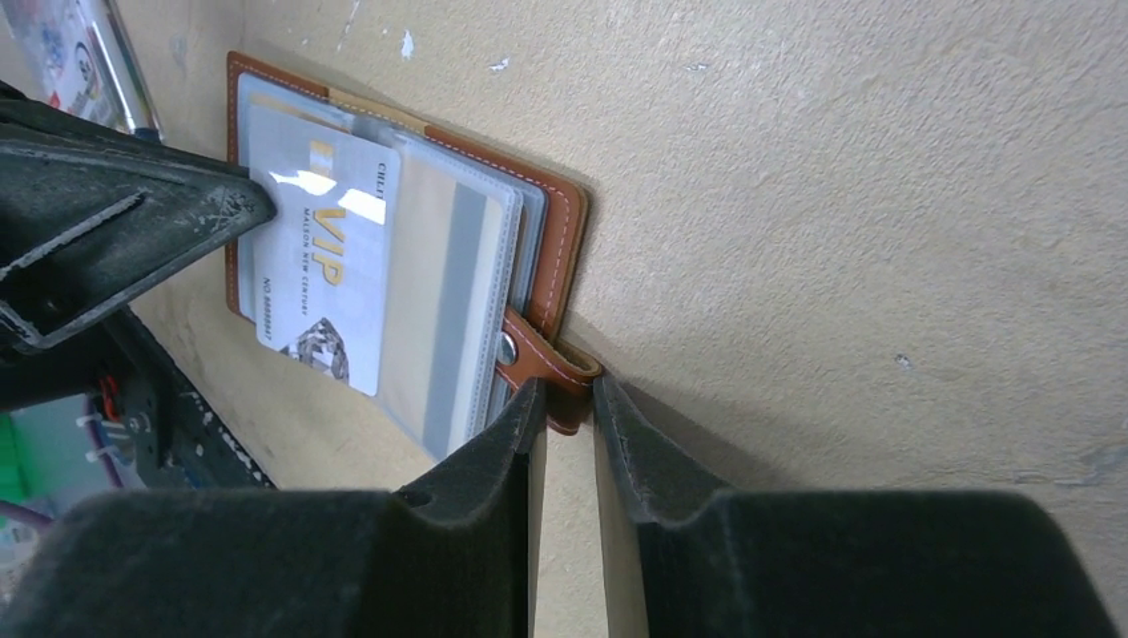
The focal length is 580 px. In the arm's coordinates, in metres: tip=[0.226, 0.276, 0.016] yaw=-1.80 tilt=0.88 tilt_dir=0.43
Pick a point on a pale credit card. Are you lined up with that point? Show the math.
Pale credit card: pixel (326, 173)
Spot straight below the gripper: (568, 387)
Error right in the image ~ -0.085 m
Error up in the image ~ 0.054 m
Image right, in the arm's axes = (cos(yaw), sin(yaw)) = (cos(-1.80), sin(-1.80)) = (-0.227, -0.974)
Image up, in the arm's axes = (-sin(yaw), cos(yaw)) = (0.974, -0.227)
Move = error right * image right + error up * image up = -0.085 * (-0.227, -0.974) + 0.054 * (0.974, -0.227) = (0.072, 0.071) m
Target = tip + move = (0.226, 0.276) + (0.072, 0.071) = (0.298, 0.347) m
Distance to move = sqrt(0.072**2 + 0.071**2) = 0.101 m
Lined up (within 0.02 m)? 0.101 >= 0.02, so no
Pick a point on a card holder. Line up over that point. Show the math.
Card holder: pixel (519, 335)
Spot straight below the gripper: (568, 387)
Error right in the image ~ -0.013 m
Error up in the image ~ 0.012 m
Image right, in the arm's axes = (cos(yaw), sin(yaw)) = (cos(-1.80), sin(-1.80)) = (-0.227, -0.974)
Image up, in the arm's axes = (-sin(yaw), cos(yaw)) = (0.974, -0.227)
Move = error right * image right + error up * image up = -0.013 * (-0.227, -0.974) + 0.012 * (0.974, -0.227) = (0.015, 0.010) m
Target = tip + move = (0.226, 0.276) + (0.015, 0.010) = (0.241, 0.286) m
Distance to move = sqrt(0.015**2 + 0.010**2) = 0.018 m
Lined up already (within 0.02 m)? 0.018 < 0.02, so yes
